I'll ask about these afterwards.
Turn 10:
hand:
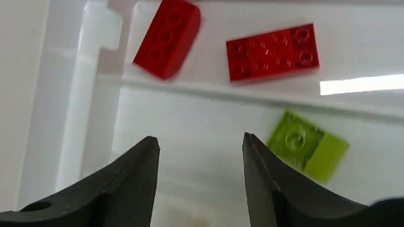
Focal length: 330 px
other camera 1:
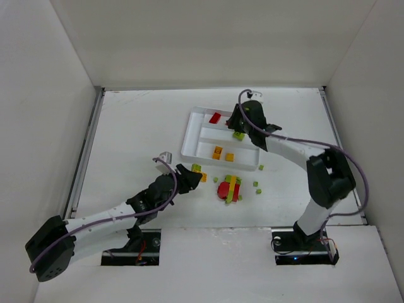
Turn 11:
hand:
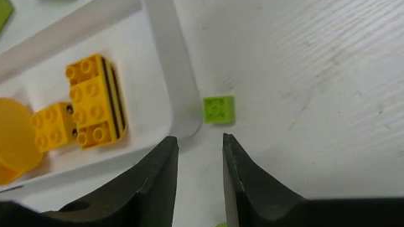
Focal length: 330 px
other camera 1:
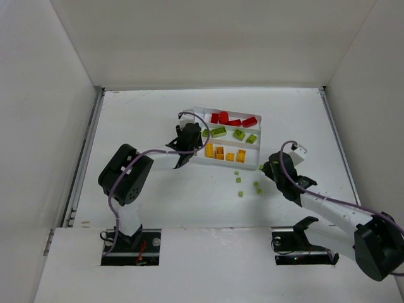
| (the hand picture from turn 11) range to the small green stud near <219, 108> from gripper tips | 5.2cm. |
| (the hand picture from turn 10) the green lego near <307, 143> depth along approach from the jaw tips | 3.6cm. |
